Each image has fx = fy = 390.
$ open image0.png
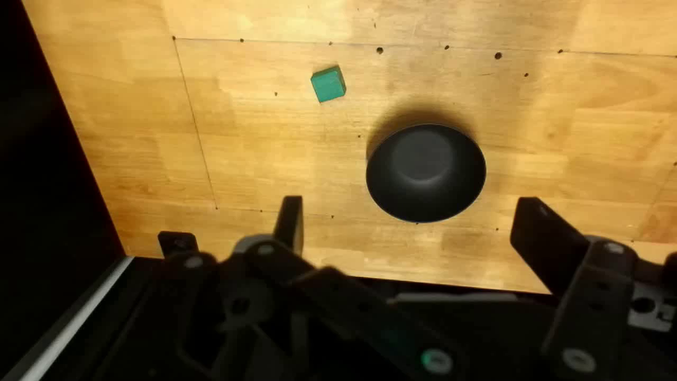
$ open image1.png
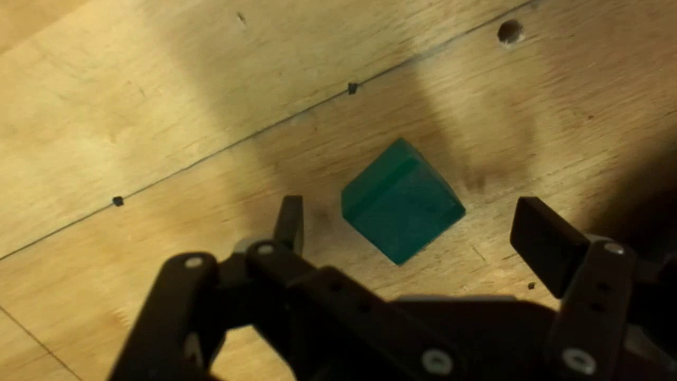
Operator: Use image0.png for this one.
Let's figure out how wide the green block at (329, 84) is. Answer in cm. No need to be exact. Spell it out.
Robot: Four centimetres.
